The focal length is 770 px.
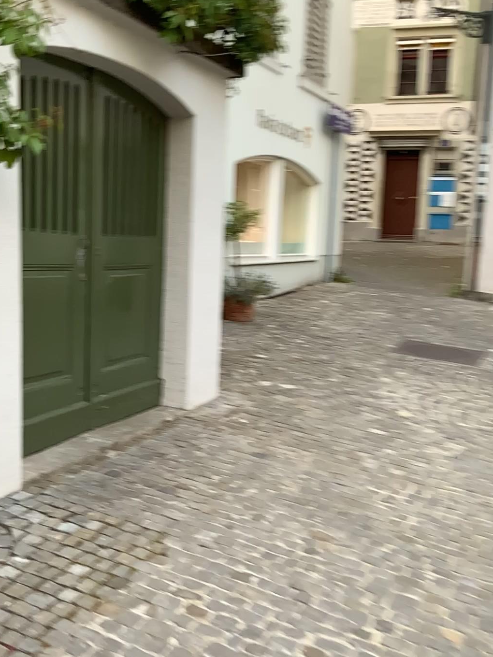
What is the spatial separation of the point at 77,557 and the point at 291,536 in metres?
0.91

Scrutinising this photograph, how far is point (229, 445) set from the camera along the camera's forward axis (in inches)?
170

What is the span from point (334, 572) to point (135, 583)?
0.78 meters

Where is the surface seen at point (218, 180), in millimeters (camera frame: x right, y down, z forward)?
(-176, -927, 4900)

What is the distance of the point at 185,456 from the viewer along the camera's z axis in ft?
13.3

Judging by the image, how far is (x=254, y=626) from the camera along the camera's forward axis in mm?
2506

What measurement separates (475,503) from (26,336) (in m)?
2.36

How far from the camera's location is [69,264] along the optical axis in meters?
3.93

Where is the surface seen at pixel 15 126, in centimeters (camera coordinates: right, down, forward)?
(-79, -69, 264)

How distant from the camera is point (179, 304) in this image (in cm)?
481

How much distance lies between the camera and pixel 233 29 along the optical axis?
4382 millimetres

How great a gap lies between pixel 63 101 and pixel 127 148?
0.64 meters

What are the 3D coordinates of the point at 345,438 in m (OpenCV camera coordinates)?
(0.60, 0.66, 4.67)

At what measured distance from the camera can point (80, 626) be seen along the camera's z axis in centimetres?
239

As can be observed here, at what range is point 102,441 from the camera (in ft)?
13.4

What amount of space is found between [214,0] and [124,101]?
29.1 inches

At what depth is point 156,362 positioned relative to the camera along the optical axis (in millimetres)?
4850
